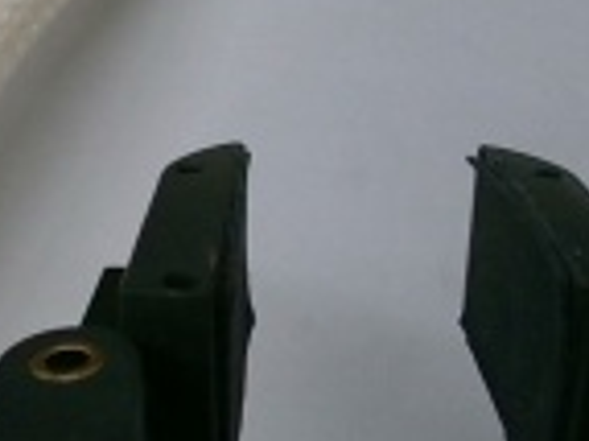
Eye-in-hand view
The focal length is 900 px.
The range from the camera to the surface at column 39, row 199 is 20.4 cm.
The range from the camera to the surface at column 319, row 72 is 21.5 cm.
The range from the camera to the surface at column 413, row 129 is 19.9 cm.
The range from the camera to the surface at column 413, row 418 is 15.9 cm.
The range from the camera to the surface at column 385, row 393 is 16.3 cm.
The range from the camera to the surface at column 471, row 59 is 21.0 cm.
